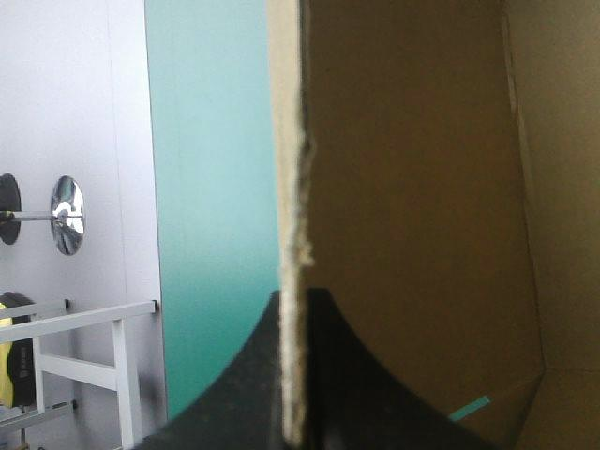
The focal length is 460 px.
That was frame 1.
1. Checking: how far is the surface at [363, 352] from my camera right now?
0.085 m
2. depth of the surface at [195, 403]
0.071 m
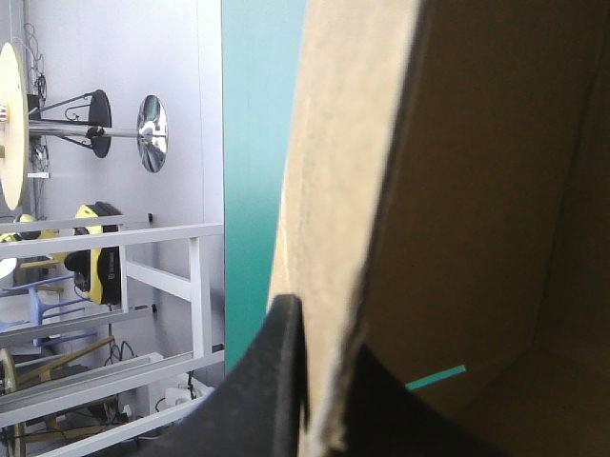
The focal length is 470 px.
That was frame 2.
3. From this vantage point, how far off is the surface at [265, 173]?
0.430 m
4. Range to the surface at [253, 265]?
0.448 m
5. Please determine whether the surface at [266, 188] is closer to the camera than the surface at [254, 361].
nope
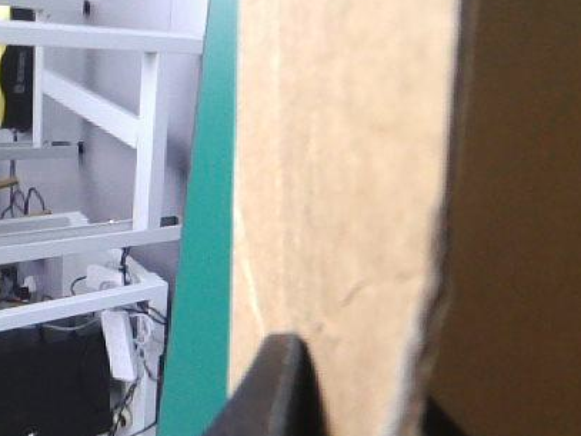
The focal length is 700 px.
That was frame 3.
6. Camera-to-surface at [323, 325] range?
0.095 m
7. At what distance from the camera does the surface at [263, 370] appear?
0.101 m
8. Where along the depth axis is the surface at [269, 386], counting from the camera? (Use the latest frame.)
0.095 m
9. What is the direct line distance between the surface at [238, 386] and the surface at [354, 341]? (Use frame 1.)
0.025 m
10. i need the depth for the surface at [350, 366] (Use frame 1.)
0.081 m
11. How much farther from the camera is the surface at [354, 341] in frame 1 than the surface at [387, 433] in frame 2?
0.027 m
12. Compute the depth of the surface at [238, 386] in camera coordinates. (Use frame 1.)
0.075 m
